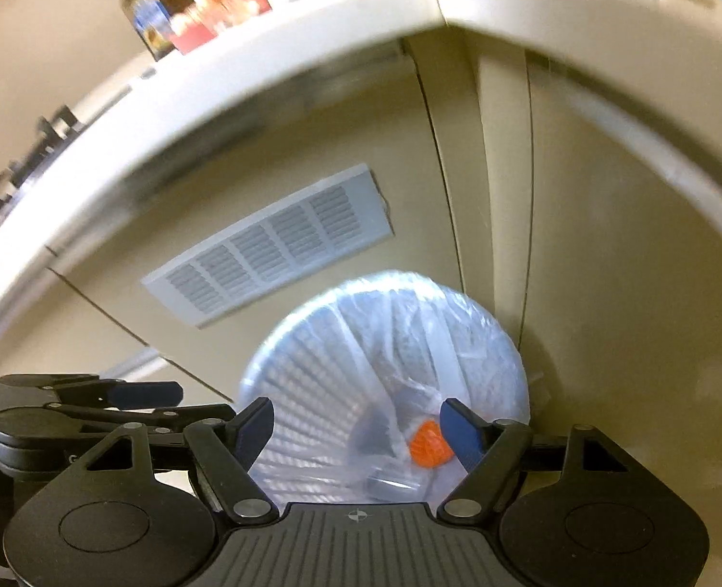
Point [218, 328] appears at a camera distance of 36.7 cm.
Point [226, 43] appears at a camera distance of 16.3 cm.
Of the pair point [163, 59] and point [460, 85], the one farther out is point [163, 59].
The direct distance between point [218, 328] and point [466, 205] works out to 28.3 cm.
In camera coordinates, point [466, 205] has a depth of 32.9 cm.
In this image, the depth of point [208, 340] is roughly 37.6 cm.
